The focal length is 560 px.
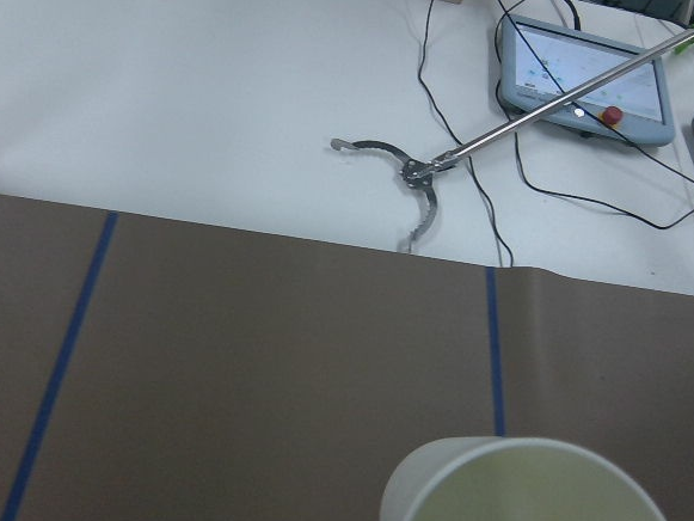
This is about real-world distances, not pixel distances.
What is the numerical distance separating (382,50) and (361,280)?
484mm

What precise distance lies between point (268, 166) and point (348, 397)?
0.36m

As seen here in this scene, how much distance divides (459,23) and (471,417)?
2.362ft

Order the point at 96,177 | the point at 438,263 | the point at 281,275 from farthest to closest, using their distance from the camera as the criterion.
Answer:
the point at 96,177, the point at 438,263, the point at 281,275

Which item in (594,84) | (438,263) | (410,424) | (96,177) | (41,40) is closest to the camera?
(410,424)

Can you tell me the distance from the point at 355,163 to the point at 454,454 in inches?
24.24

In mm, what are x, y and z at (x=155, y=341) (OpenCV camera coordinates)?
(-172, 73, 500)

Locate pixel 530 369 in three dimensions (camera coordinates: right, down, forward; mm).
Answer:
(187, 111, 561)

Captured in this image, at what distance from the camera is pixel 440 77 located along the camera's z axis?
0.89m

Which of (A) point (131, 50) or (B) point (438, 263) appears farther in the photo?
(A) point (131, 50)

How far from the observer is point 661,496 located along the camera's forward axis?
1.722 feet

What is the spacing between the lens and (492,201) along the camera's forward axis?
2.601 ft

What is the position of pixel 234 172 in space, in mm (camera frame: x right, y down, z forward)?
(-146, -114, 725)

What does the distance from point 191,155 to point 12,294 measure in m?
0.30

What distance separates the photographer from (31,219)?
1.742 feet

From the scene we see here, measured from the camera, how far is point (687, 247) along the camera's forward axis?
0.83 meters

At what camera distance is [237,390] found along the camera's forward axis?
49.4 cm

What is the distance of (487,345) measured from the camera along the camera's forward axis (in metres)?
0.56

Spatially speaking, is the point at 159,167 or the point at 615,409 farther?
the point at 159,167

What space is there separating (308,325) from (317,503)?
6.29 inches

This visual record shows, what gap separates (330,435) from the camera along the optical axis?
1.610 ft

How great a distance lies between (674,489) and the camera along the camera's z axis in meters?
0.53
